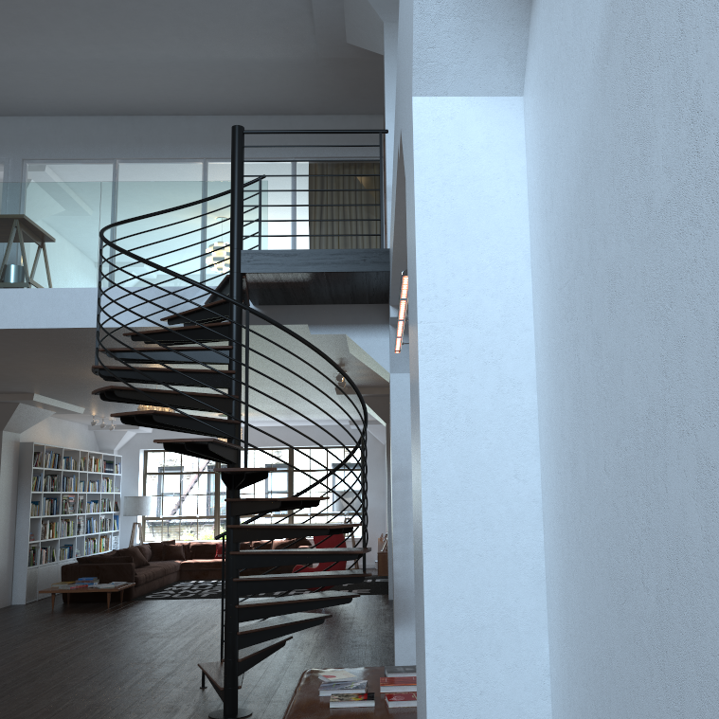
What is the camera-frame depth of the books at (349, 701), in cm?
424.6
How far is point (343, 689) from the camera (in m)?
4.485
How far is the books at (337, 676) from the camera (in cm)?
481.7
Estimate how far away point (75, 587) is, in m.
12.069
